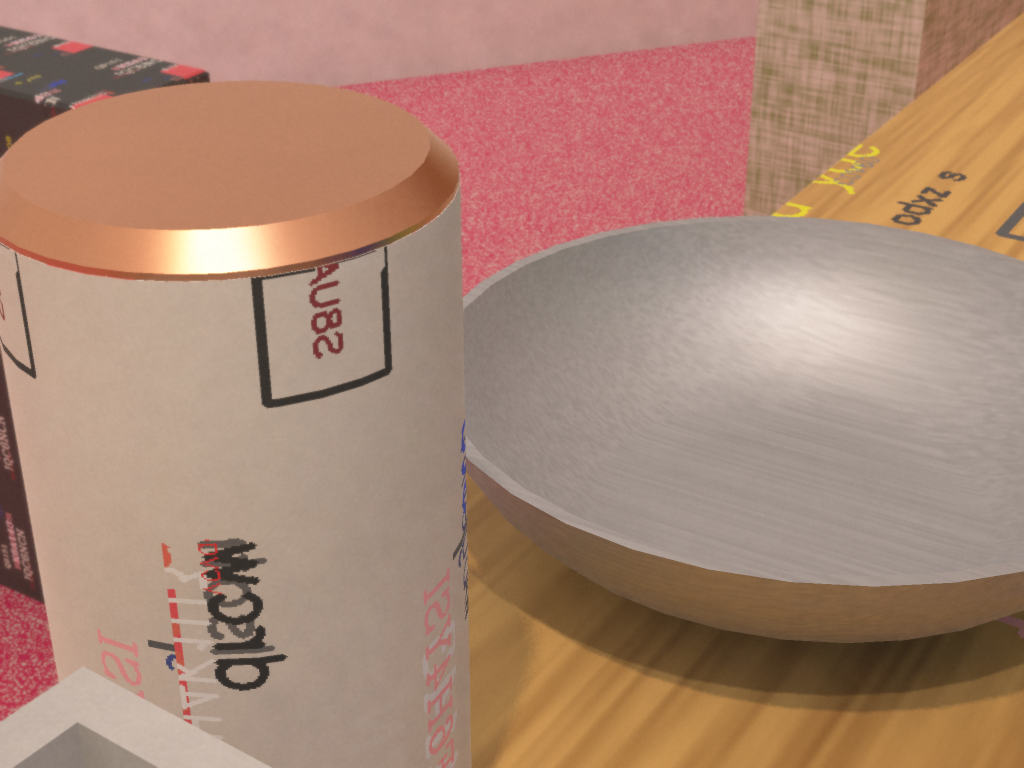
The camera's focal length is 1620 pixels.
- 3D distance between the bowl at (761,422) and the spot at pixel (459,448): 17cm
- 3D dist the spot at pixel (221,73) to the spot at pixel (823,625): 302cm
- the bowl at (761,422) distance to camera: 39cm
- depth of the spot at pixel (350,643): 23cm
